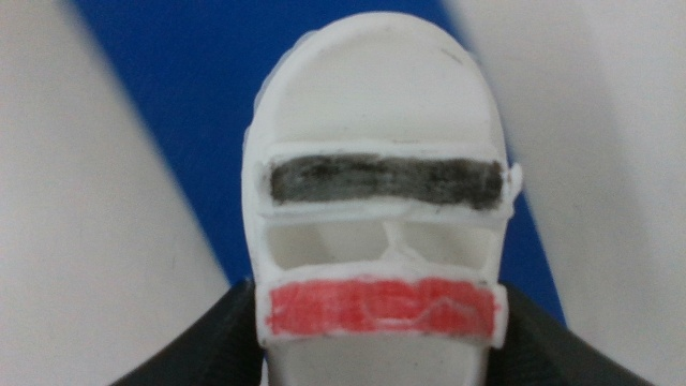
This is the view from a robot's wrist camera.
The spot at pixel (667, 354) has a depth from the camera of 17.6cm.
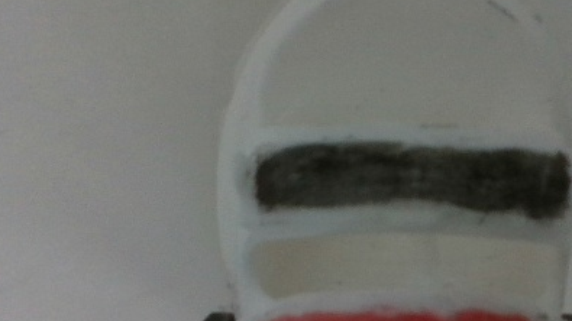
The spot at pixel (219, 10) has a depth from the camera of 12.4cm.
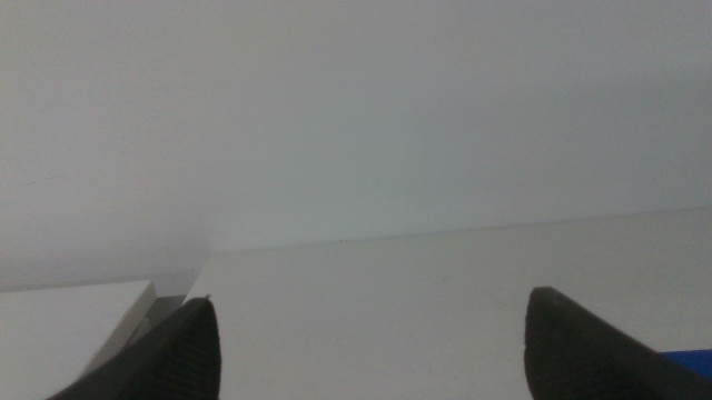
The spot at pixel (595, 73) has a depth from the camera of 58.7cm.
